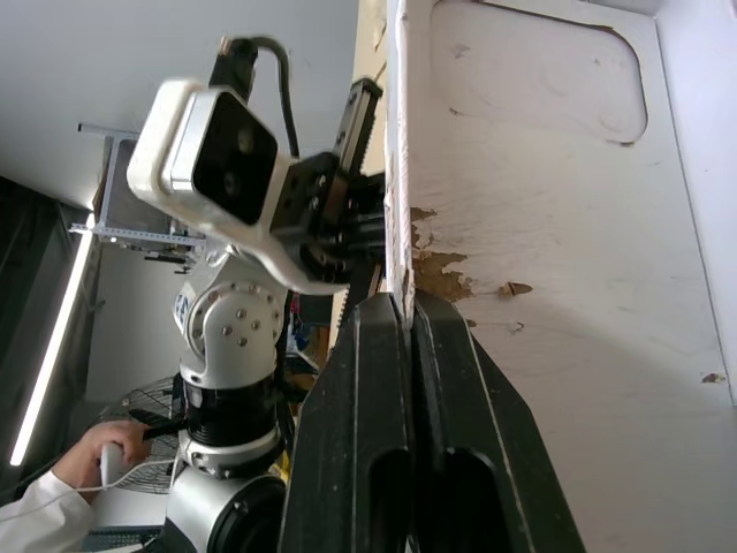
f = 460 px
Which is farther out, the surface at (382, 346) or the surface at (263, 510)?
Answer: Probably the surface at (263, 510).
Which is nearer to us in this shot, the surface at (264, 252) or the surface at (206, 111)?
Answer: The surface at (206, 111), I think.
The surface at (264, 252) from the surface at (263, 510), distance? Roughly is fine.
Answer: I get 164 mm.
